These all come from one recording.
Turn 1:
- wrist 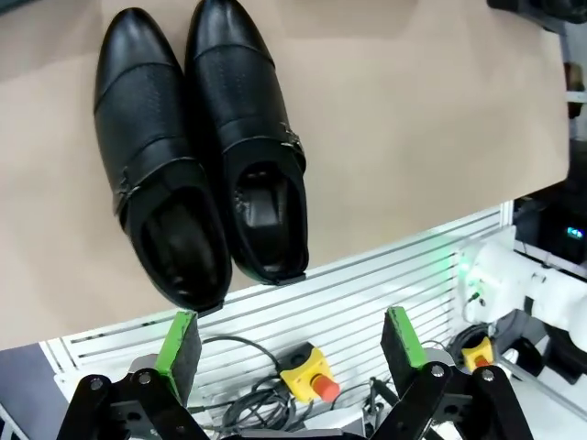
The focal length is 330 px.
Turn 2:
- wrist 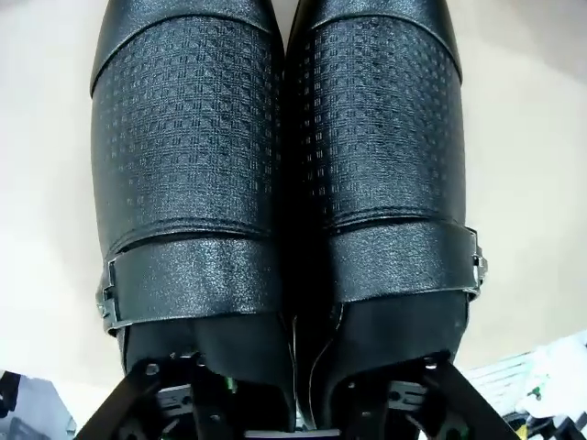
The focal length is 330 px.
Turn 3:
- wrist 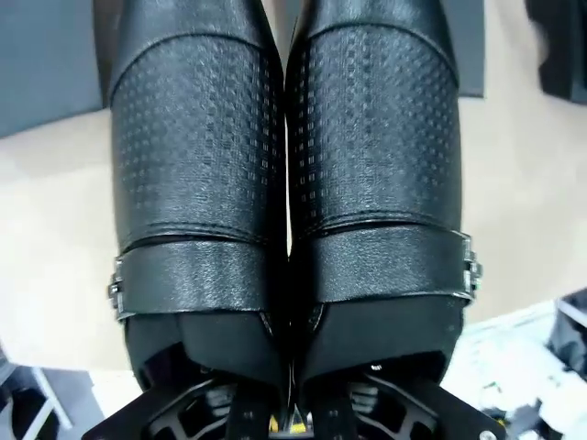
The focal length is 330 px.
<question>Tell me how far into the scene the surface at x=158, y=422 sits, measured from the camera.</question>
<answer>78 millimeters</answer>
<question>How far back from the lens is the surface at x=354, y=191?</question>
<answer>99 millimeters</answer>
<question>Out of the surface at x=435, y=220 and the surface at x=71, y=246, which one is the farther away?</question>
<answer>The surface at x=71, y=246</answer>
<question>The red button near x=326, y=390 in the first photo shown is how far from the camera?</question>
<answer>494 millimeters</answer>
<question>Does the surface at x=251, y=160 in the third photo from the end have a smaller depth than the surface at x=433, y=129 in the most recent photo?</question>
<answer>No</answer>
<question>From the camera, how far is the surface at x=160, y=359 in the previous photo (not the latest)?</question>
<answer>90 millimeters</answer>
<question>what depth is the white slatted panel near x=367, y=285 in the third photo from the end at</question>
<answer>604 millimeters</answer>
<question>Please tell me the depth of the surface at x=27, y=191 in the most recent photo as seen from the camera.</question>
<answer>322 millimeters</answer>
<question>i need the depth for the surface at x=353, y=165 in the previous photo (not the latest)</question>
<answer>103 millimeters</answer>
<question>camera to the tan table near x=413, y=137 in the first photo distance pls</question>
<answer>395 millimeters</answer>
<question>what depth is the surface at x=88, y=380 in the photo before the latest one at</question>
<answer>208 millimeters</answer>
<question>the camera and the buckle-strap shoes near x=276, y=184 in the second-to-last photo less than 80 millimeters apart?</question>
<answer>No</answer>
